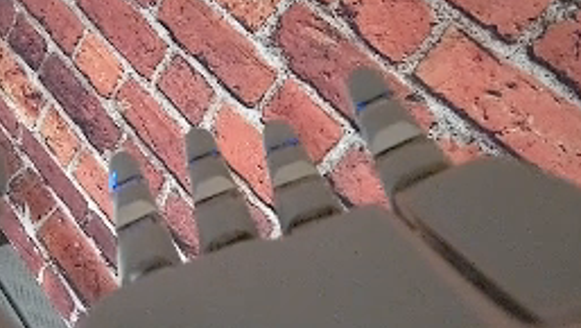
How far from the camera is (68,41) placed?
2.275 ft

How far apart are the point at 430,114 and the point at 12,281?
155.7cm

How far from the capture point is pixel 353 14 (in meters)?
0.54

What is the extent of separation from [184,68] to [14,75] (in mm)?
345

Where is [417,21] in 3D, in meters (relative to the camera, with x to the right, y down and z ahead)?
(0.114, -0.128, 0.526)

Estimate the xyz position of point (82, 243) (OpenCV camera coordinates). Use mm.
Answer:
(-324, 115, 742)

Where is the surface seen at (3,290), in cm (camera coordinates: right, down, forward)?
(-96.1, 39.9, 154.4)

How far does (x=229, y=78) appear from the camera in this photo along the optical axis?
0.60m

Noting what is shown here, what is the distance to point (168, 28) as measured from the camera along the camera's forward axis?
62.5 centimetres

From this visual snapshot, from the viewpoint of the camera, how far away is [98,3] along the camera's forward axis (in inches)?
26.07

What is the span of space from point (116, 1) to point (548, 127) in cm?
50.5

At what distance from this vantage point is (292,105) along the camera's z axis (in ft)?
1.90

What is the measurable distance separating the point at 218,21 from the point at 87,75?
0.23m

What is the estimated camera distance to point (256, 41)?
0.58 m

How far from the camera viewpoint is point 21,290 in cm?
158.2

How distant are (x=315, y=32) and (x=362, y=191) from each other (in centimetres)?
16.2

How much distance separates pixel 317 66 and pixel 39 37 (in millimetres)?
453

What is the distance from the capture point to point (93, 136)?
2.299 ft
